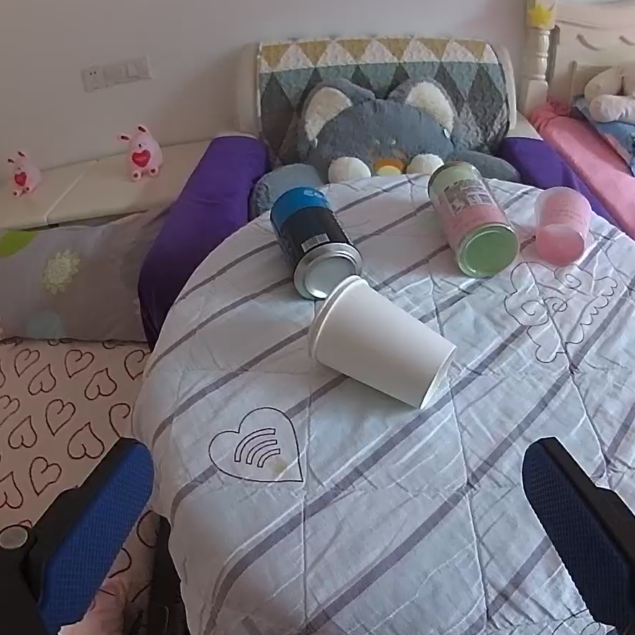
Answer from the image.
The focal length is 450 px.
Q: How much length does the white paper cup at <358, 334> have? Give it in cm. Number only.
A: 9.7
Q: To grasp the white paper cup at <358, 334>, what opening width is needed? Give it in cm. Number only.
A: 5.8
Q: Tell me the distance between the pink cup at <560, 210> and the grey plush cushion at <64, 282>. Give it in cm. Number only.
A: 104.1
